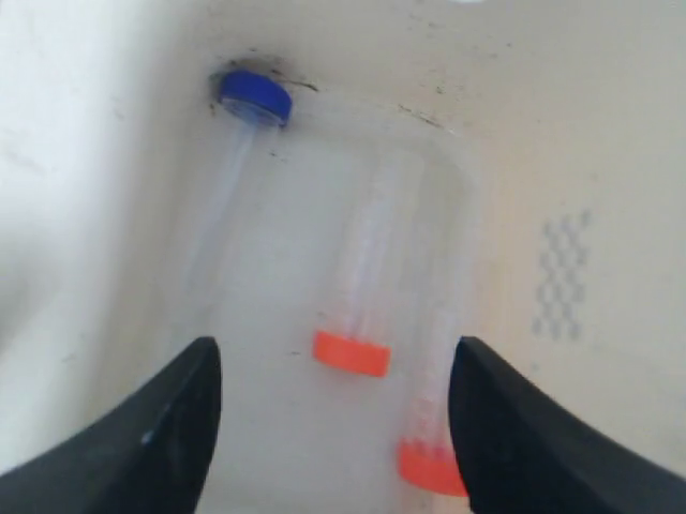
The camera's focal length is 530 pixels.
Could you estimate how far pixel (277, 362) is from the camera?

10 inches, roughly.

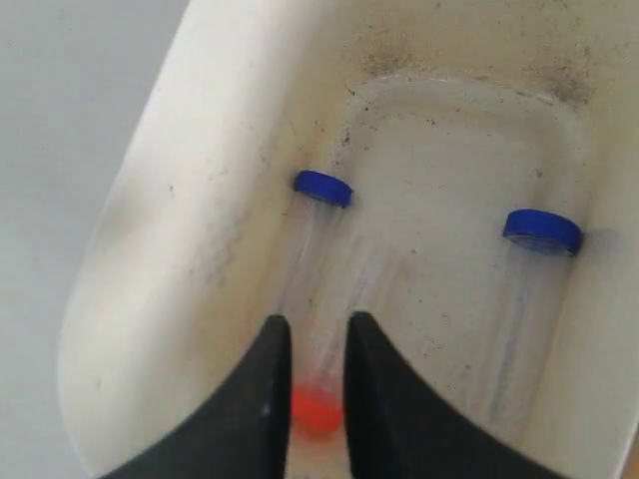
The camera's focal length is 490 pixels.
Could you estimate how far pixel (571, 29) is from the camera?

9 inches, roughly.

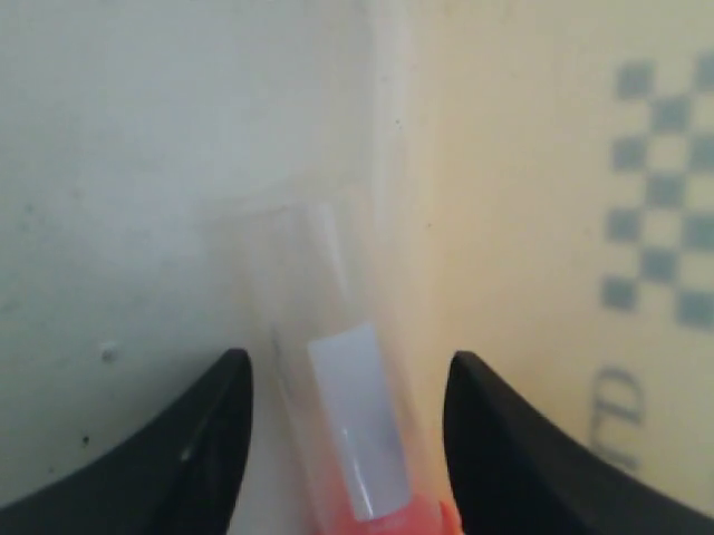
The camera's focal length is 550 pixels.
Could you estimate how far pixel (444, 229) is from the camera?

6 inches, roughly.

